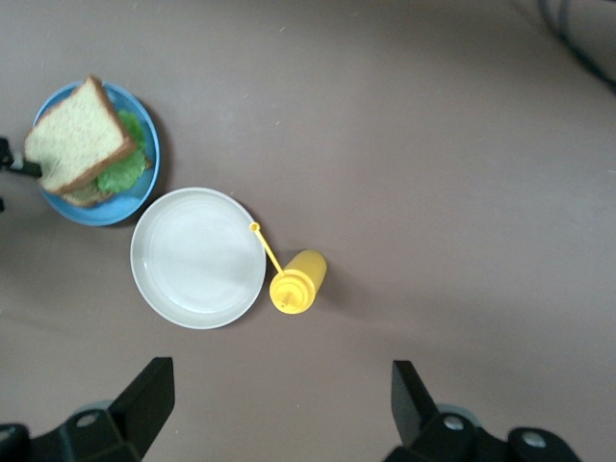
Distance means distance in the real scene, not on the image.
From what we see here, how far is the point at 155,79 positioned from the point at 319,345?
1.454 feet

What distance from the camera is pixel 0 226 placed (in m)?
0.579

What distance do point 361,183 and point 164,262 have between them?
30.4 cm

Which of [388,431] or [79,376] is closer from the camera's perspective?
[388,431]

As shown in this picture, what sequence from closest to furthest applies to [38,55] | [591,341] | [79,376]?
[591,341], [38,55], [79,376]

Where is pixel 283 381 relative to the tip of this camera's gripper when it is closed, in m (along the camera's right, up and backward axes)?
(-0.029, -0.159, -0.382)

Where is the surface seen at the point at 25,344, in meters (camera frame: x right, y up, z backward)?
(-0.460, -0.180, -0.596)

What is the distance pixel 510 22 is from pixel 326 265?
0.384 m

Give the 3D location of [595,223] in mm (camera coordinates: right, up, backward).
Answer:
(362, 11, -469)

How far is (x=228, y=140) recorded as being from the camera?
1.700 ft

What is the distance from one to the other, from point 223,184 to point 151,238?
0.427ft

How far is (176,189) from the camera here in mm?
536

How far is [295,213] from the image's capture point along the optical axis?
1.694 feet

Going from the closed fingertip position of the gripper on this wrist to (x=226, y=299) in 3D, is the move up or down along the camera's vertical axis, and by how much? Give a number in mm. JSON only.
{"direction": "down", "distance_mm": 36}

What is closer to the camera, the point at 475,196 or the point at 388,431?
the point at 475,196

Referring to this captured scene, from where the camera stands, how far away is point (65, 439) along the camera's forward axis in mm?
98

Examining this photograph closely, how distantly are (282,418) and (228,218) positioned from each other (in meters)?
0.306

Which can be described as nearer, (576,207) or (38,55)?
(576,207)

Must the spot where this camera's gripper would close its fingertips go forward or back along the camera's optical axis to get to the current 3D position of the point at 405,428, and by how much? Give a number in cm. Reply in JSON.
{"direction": "back", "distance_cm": 3.8}

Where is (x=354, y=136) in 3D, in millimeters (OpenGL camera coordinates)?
(59, 128, -495)

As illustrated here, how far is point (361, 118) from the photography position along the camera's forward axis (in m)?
0.491

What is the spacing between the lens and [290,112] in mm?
503

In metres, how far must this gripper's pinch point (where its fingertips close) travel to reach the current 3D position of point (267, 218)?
0.371

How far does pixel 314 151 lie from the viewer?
50.4 centimetres

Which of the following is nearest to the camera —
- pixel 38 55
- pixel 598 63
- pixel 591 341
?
pixel 598 63

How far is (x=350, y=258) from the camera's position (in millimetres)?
512

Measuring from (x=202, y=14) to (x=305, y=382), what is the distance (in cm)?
53.6
